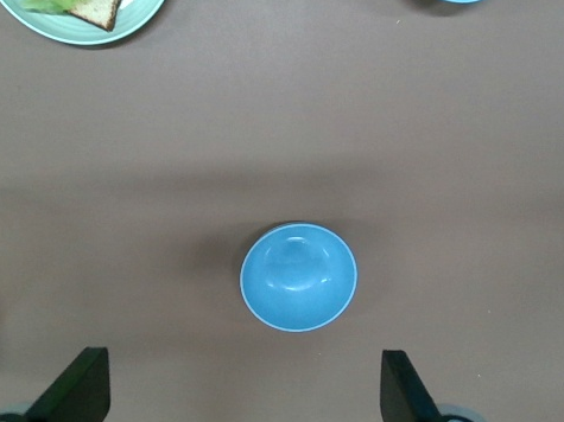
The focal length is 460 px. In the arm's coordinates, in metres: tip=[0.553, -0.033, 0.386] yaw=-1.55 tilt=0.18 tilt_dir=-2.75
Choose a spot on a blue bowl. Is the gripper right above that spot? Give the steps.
Blue bowl: at (300, 268)
Where the gripper would land: (245, 155)
Error right in the image ≈ 0.063 m
Error up in the image ≈ -0.142 m
Image right, in the arm's axes = (cos(yaw), sin(yaw)) = (cos(-1.55), sin(-1.55)) = (0.021, -1.000)
Image up, in the arm's axes = (-sin(yaw), cos(yaw)) = (1.000, 0.021)
Move = error right × image right + error up × image up = 0.063 × (0.021, -1.000) + (-0.142) × (1.000, 0.021) = (-0.141, -0.066) m
Goal = tip + move = (0.553, -0.033) + (-0.141, -0.066) = (0.412, -0.099) m
Length of the move = √((-0.141)² + (-0.066)²) = 0.156 m
Lined up (within 0.02 m)? 0.156 ≥ 0.02, so no
